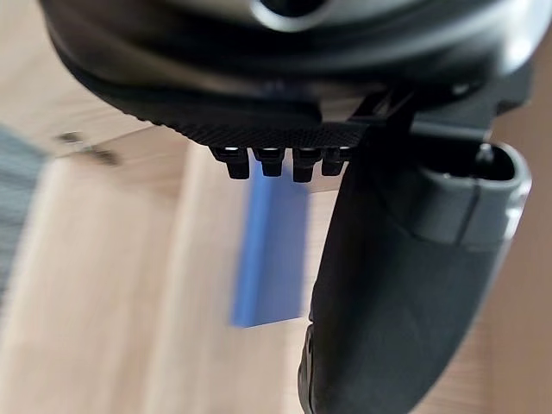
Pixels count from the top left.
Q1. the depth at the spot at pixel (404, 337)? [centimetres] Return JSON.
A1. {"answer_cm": 5.7}

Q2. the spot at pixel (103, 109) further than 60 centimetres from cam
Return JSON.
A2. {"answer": false}

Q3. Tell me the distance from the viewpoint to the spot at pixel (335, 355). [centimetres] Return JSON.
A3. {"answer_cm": 6.5}

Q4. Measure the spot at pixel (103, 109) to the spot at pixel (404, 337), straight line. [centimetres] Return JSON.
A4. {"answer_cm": 46.3}

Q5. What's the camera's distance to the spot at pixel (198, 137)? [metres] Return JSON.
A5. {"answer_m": 0.078}

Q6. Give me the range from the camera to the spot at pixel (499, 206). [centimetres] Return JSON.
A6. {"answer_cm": 4.5}

